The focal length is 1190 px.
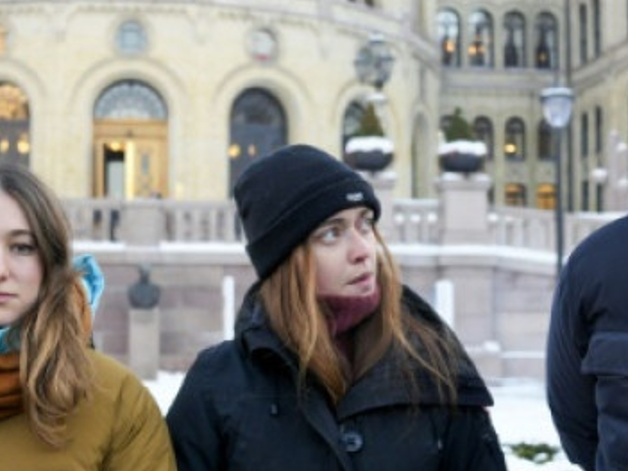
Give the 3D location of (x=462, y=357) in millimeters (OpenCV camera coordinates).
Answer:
(378, 312, 3115)

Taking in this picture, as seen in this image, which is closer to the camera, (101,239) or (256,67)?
(101,239)

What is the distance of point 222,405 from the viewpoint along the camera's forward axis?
2945mm

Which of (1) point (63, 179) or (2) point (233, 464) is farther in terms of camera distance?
(1) point (63, 179)

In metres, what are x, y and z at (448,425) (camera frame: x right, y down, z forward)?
(0.33, 0.47, 3.01)

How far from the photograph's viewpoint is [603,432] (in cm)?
278

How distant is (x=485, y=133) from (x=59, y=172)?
1933 cm

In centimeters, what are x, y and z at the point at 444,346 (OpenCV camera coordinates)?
(33, 28, 306)

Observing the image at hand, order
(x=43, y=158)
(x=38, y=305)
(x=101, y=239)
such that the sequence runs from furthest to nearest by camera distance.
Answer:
(x=43, y=158), (x=101, y=239), (x=38, y=305)

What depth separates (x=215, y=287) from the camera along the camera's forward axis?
62.6 ft

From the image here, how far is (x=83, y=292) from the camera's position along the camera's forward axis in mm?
2915

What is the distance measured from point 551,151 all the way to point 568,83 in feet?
9.30

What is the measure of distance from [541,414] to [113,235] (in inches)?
412

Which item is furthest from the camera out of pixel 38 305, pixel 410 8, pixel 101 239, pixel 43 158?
pixel 410 8

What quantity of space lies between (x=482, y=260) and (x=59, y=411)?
16.3 meters

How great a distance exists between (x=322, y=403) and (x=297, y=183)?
553mm

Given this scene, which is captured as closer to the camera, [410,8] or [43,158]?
[43,158]

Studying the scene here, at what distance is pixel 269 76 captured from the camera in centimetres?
3305

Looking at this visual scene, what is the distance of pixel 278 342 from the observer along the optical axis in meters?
2.92

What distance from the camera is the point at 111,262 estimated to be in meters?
18.8

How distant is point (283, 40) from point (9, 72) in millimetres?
7640

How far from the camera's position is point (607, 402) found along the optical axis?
2.76m

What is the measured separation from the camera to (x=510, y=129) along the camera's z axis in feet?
149
